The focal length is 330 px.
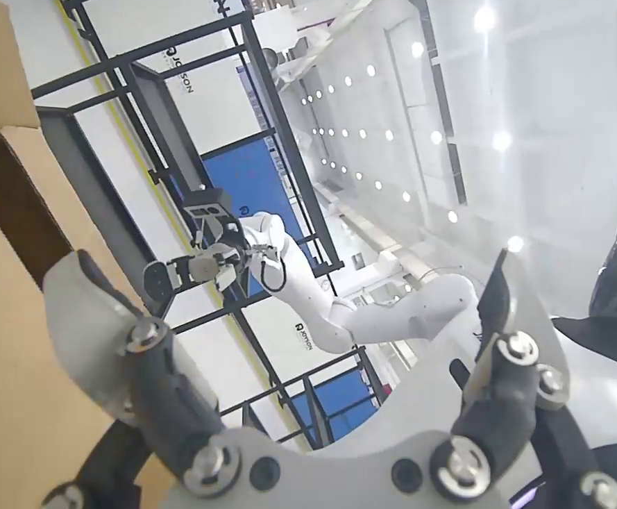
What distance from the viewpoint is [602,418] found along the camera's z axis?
31.6 cm

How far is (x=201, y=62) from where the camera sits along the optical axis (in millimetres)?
1171

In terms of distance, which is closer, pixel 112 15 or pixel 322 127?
pixel 112 15

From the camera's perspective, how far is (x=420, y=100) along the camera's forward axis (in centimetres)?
556.7

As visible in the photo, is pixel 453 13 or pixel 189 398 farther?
pixel 453 13

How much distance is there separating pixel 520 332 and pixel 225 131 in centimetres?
313.7

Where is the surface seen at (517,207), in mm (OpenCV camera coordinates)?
(3375, -758, 5029)

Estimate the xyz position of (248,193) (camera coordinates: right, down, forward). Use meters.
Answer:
(-0.552, -0.567, 3.118)

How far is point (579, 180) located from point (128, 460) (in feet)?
18.320

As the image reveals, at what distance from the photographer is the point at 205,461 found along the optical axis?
59 millimetres

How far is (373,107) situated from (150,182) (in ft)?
16.594

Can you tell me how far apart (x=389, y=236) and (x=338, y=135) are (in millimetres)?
2588

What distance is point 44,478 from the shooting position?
0.216m

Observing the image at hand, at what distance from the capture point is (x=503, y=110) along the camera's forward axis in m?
4.501

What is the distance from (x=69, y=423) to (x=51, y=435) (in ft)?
0.071

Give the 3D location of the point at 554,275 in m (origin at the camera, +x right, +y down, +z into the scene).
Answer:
(3.927, 0.344, 4.933)

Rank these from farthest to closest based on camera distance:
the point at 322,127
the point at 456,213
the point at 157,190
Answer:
1. the point at 322,127
2. the point at 456,213
3. the point at 157,190

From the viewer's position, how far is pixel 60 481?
0.226m

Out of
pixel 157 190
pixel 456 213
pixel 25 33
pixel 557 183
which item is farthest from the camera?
pixel 456 213

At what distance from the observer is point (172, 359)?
77mm

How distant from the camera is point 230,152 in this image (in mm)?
2958

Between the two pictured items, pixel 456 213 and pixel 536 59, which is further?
pixel 456 213

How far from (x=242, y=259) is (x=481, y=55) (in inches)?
216.08
